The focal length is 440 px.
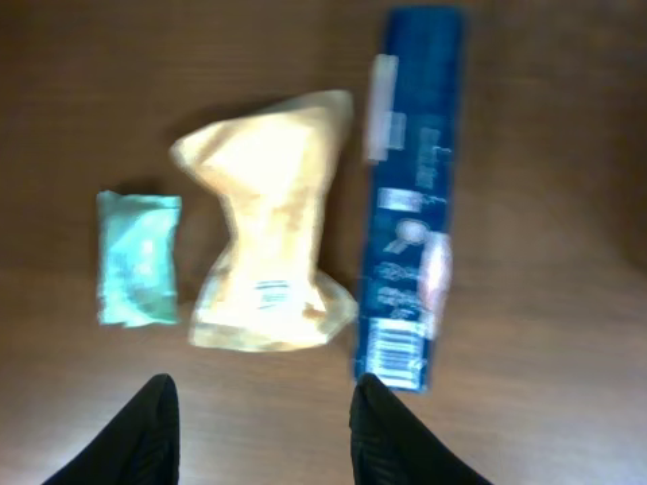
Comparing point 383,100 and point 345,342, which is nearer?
point 383,100

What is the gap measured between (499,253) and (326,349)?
163 millimetres

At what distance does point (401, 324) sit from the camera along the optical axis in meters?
0.303

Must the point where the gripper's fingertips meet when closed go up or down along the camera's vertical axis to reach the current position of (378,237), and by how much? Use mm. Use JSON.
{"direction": "up", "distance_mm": 37}

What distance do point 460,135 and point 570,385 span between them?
0.721ft

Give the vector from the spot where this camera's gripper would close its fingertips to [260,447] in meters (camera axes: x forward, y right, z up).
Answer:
(0.290, -0.046, -0.149)

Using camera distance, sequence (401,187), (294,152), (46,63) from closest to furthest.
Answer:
(401,187), (294,152), (46,63)

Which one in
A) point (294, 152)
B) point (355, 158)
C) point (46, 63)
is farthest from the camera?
point (46, 63)

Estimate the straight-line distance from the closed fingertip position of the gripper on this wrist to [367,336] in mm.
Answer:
217

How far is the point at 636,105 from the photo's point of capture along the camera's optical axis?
36.4cm

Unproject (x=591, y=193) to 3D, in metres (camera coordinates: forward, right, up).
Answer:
(0.366, 0.211, 0.039)

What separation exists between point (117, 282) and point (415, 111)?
0.883 ft

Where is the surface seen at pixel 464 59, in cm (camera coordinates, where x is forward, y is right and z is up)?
(37.5, 11.6, 15.2)

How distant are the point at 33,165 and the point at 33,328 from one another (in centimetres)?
16.2

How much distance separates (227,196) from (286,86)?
4.51 inches

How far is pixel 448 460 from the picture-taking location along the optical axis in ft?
0.220

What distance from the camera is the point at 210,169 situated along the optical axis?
0.356 m

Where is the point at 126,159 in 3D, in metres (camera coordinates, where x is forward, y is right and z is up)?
(0.400, -0.187, 0.079)

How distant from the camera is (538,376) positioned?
1.202 feet

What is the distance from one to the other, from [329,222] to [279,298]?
7.9cm

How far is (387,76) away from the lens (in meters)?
0.307

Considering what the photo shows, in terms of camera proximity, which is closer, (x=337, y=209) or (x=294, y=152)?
(x=294, y=152)

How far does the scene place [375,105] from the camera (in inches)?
12.19

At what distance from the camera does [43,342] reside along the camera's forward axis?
1.325 feet

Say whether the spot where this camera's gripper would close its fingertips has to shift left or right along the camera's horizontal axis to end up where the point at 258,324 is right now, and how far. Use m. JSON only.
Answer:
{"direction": "left", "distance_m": 0.045}

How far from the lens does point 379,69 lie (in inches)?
12.18
